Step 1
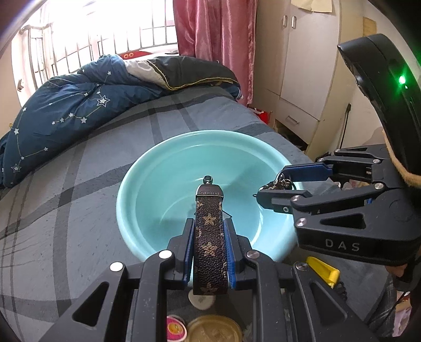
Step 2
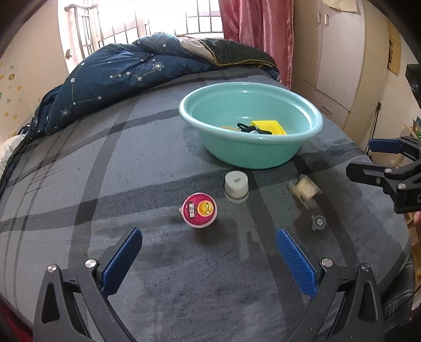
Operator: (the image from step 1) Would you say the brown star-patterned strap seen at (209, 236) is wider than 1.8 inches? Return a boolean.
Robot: false
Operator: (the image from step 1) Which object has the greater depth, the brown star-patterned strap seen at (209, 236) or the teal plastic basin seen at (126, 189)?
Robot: The teal plastic basin, I'd say.
